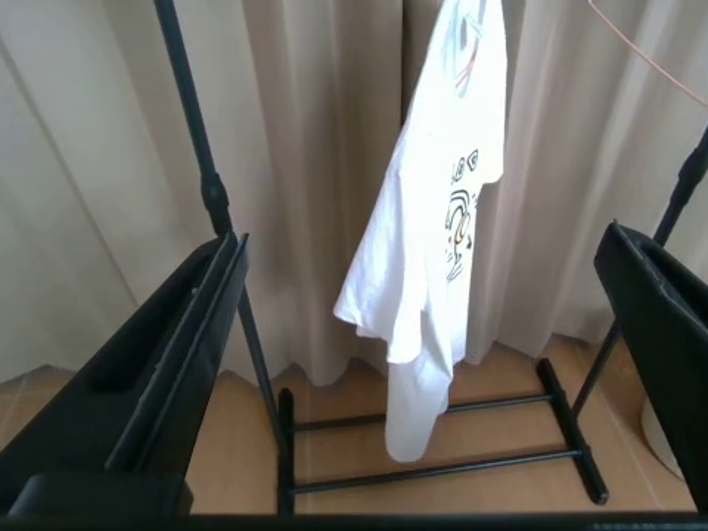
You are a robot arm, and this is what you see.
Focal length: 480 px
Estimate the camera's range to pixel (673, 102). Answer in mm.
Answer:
Maybe 935 mm.
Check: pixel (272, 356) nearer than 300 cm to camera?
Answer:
Yep
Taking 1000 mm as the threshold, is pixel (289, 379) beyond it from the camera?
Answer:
Yep
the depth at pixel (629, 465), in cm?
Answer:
Roughly 119.1 cm from the viewpoint.
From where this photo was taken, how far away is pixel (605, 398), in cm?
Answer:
Close to 133.9 cm.
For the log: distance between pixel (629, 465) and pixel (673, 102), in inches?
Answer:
About 35.1 in, straight-line.
